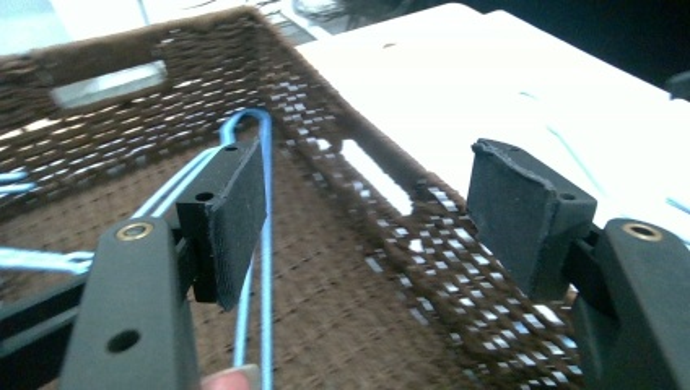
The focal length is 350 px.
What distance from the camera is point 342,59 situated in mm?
532

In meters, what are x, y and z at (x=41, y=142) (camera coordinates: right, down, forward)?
(-0.241, -0.042, 0.278)

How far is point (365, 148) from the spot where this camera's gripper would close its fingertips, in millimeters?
143

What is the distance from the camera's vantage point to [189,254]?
0.251ft

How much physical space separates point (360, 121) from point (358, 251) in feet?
0.367

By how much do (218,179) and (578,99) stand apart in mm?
546

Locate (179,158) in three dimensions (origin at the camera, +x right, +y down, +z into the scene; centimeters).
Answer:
(-16.0, -3.6, 34.2)

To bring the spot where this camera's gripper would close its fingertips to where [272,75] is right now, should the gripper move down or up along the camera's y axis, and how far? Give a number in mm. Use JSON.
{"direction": "up", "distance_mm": 107}

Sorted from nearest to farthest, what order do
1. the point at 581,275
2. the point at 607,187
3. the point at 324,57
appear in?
the point at 581,275
the point at 607,187
the point at 324,57

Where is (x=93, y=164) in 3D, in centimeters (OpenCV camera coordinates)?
(-22.6, -2.7, 31.5)

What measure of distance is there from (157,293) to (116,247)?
0.018 metres

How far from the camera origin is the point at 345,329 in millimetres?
254

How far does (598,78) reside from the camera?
52.4 centimetres

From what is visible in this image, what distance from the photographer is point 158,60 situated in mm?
293

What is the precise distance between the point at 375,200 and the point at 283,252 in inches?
3.46

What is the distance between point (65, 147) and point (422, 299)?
0.314 metres

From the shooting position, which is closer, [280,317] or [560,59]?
[280,317]

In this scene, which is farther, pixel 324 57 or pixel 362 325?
pixel 324 57

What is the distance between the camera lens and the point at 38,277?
0.841 feet

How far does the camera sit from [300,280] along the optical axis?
0.903 feet

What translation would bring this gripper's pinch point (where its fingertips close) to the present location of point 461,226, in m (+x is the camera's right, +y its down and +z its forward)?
(0.063, 0.023, 0.096)

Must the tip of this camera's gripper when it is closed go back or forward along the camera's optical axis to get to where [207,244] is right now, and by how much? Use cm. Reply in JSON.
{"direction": "back", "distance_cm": 3.1}

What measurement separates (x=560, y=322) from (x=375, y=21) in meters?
1.970

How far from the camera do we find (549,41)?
58.9 cm

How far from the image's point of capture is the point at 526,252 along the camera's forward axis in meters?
0.089

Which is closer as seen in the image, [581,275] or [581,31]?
[581,275]

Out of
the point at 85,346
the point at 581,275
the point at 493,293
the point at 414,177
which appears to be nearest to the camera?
the point at 85,346
